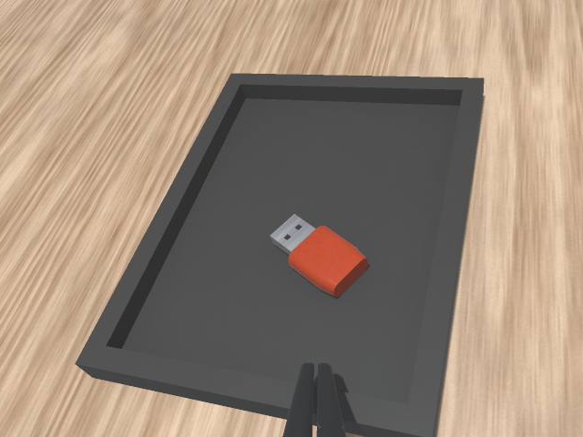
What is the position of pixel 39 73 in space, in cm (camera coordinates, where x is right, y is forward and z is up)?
(-13.4, 31.0, 7.8)

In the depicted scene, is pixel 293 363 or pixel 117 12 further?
pixel 117 12

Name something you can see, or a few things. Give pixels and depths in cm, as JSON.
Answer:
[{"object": "tray", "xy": [248, 285], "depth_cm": 19.0}, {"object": "plug", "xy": [320, 255], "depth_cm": 18.1}]

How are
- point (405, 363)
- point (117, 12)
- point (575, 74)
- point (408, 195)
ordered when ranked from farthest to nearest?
point (117, 12) > point (575, 74) > point (408, 195) > point (405, 363)

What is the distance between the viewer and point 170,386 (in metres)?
0.167

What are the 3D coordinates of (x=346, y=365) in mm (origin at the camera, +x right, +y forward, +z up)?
(16, 164, -43)

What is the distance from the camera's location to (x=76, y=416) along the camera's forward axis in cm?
17.8

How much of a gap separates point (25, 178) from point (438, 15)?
20.3 centimetres

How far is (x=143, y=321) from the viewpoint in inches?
7.50

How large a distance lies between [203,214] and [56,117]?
11.5 cm

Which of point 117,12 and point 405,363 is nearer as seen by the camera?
point 405,363

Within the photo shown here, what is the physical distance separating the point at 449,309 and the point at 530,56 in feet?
0.431

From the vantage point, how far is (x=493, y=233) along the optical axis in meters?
0.184

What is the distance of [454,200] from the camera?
7.16 inches

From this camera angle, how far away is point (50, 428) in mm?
178

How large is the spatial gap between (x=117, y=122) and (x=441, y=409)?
0.193 meters

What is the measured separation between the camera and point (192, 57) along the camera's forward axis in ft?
0.941

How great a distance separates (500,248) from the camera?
179 millimetres
